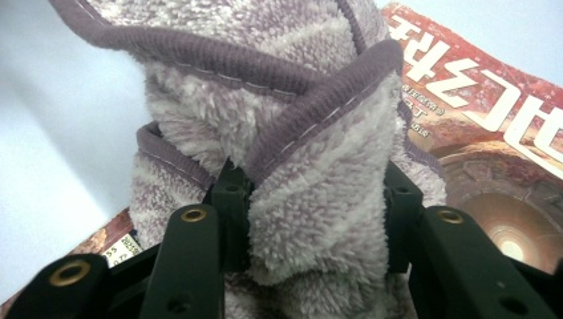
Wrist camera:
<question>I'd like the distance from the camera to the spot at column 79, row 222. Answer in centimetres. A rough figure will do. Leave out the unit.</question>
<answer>11</answer>
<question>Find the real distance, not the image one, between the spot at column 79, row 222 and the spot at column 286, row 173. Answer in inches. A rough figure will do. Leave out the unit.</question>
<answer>4</answer>
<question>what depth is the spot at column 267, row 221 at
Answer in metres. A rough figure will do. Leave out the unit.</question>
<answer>0.07</answer>
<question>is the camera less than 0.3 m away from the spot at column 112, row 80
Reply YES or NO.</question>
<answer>YES</answer>
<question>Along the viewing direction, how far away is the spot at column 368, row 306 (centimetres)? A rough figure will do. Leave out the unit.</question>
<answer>7</answer>
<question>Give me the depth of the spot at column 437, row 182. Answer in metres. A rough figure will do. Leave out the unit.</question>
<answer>0.10</answer>
